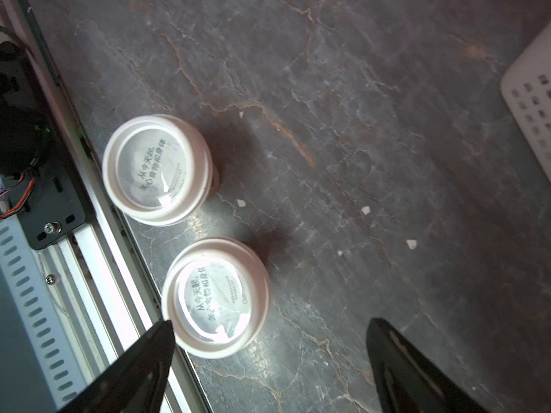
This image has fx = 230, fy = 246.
* **jaw tips to the white-lidded cup at 217,288 forward along the approach axis:** 5.5 cm
* **required lateral move for the white-lidded cup at 217,288:** left
